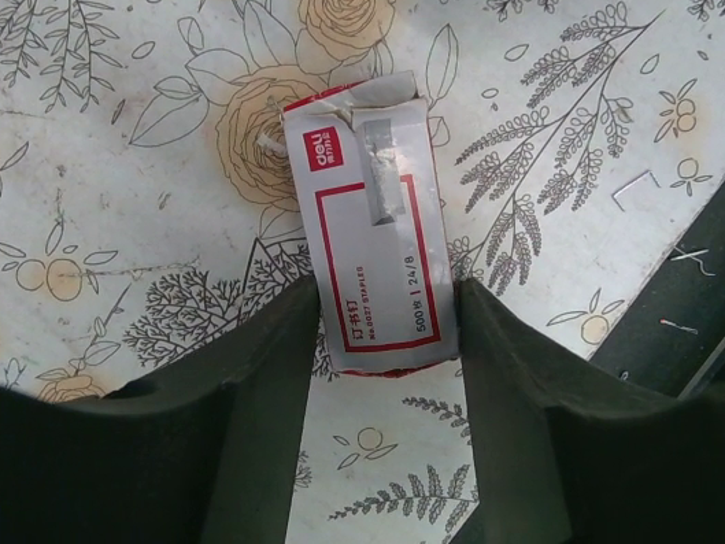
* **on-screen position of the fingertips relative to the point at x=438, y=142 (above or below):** Below.
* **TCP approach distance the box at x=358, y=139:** 2 cm.
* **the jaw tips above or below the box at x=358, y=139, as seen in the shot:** Below.
